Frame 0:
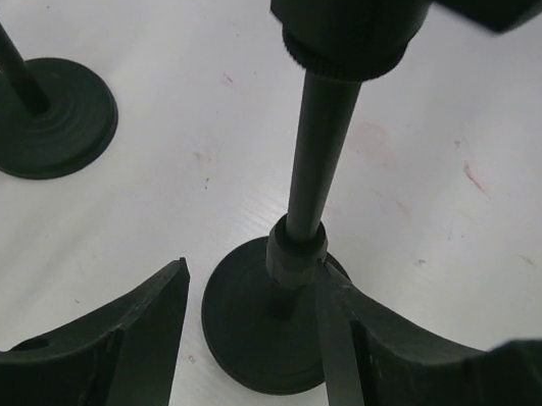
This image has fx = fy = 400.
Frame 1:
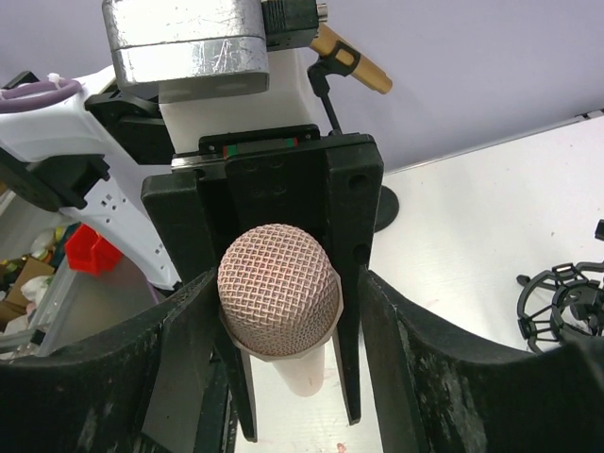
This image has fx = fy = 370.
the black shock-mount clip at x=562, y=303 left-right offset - Right: 22.6 cm
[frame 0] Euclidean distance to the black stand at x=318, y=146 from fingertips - 5.7 cm
